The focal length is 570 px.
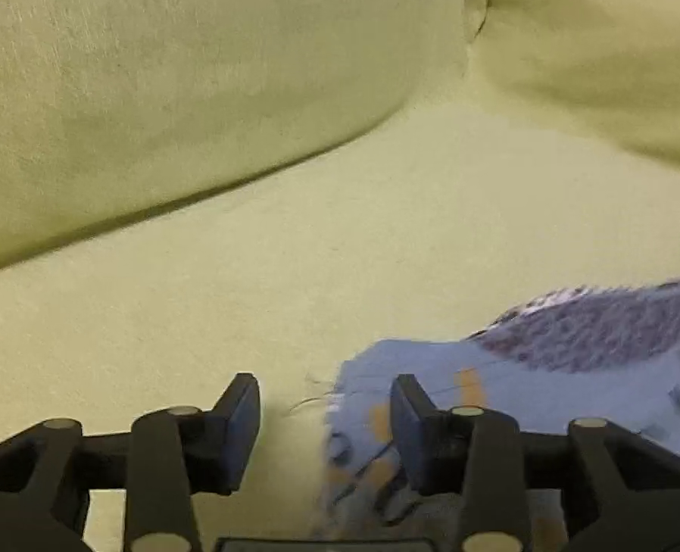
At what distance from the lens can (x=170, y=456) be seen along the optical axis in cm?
8.5

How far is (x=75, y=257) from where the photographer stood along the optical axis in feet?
0.943

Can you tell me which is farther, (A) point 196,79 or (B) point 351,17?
(B) point 351,17

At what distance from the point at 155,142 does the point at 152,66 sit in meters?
0.046

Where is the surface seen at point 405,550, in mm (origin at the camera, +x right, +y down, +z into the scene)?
(8, 34, 63)

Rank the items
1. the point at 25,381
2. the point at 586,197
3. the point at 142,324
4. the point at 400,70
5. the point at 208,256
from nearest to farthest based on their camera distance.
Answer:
the point at 25,381, the point at 142,324, the point at 208,256, the point at 586,197, the point at 400,70

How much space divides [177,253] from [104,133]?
0.260 ft

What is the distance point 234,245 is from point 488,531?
0.860 ft

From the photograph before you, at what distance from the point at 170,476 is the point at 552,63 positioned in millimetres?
543

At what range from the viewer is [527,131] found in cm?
50.2

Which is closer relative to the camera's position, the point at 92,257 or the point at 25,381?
the point at 25,381

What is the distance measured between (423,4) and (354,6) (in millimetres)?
98

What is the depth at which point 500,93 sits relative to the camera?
550 mm

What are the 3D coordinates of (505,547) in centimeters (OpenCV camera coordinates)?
(2.0, 3.3, 6.2)

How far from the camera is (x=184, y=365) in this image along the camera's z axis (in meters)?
0.224

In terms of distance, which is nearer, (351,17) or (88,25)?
(88,25)

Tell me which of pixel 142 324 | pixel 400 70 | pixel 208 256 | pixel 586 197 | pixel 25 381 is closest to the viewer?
pixel 25 381

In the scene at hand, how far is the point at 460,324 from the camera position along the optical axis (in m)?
0.253

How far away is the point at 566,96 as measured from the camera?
511 mm

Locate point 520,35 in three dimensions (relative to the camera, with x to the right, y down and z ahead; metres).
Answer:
(0.185, -0.242, 0.518)

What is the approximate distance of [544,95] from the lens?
524 millimetres

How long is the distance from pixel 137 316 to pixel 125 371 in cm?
3.9

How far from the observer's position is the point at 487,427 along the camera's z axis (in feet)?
0.316
